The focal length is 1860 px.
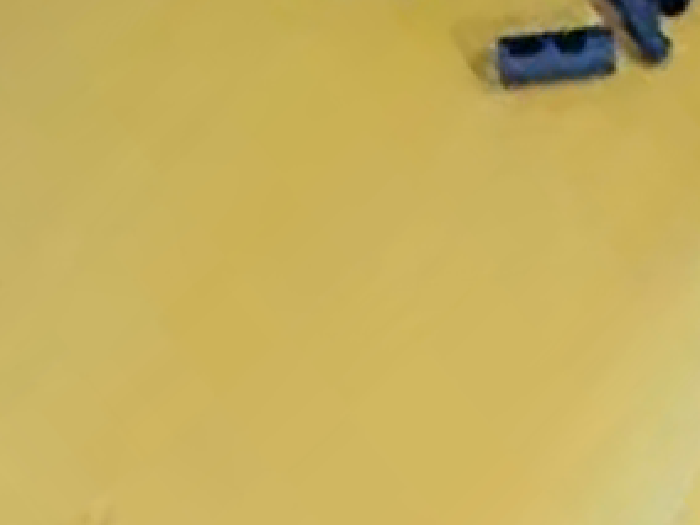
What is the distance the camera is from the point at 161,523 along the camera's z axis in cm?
26.1

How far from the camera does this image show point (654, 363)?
0.857 ft

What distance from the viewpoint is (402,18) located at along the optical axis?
29.5 cm

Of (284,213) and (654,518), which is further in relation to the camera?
(284,213)

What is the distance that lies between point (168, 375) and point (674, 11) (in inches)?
3.75

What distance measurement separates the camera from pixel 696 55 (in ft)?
0.93

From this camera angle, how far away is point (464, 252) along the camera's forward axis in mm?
274

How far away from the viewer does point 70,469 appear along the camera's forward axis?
0.27 meters

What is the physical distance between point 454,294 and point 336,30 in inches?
2.04

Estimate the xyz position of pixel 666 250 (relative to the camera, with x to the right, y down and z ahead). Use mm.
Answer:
(46, -2, 269)

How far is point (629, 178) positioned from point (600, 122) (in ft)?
0.04

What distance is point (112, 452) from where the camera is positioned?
26.7 cm

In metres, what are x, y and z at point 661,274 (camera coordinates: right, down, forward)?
(0.045, 0.002, 0.267)

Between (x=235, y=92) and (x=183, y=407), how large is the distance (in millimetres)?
53

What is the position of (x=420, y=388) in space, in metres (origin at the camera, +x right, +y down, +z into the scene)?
(0.010, 0.018, 0.263)

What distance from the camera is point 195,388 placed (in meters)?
0.27

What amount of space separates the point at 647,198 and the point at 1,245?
0.10 metres

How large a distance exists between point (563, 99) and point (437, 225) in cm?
2.8

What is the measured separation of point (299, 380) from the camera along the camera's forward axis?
0.27 meters

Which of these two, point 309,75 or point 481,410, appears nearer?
point 481,410
